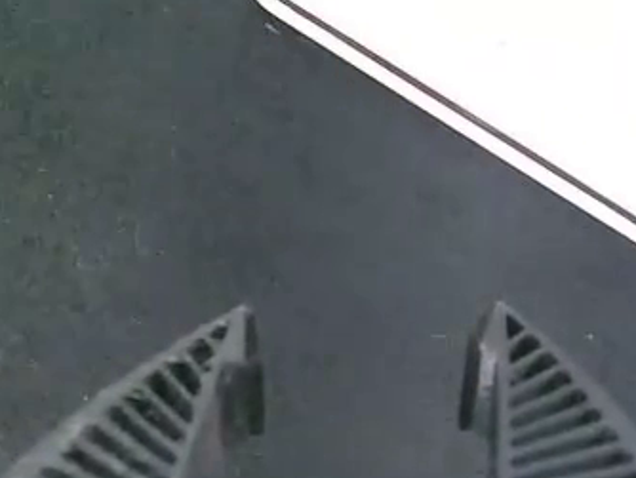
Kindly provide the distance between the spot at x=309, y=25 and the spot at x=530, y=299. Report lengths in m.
0.087 meters.
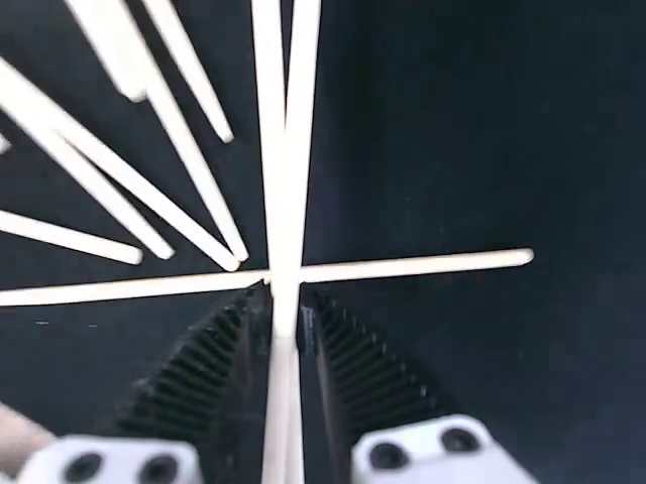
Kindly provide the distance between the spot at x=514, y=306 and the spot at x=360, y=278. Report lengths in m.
0.065 meters.
